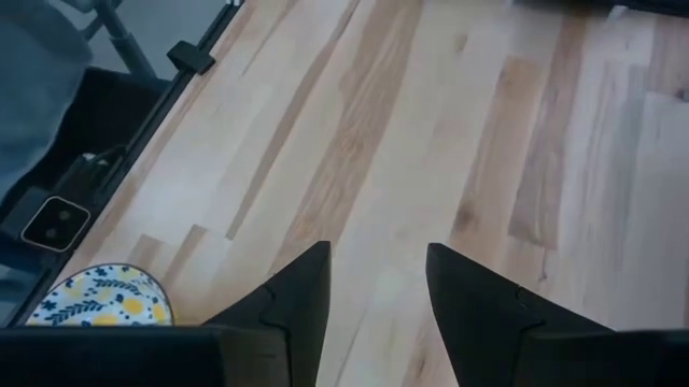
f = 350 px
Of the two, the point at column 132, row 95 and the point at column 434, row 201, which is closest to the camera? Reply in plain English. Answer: The point at column 434, row 201 is nearer the lens.
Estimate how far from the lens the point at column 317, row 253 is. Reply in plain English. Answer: I'd estimate 9.5 centimeters.
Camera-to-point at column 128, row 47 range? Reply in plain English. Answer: It's about 43.5 centimeters away.
